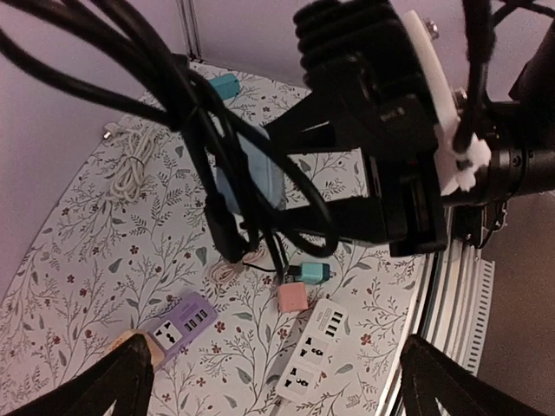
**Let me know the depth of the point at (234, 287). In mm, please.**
approximately 452mm

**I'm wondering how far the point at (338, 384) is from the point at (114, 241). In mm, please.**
approximately 448mm

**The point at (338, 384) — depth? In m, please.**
approximately 0.384m

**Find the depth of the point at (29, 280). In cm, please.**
approximately 42.9cm

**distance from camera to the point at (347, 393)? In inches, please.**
approximately 14.9in

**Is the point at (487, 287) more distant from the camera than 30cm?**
yep

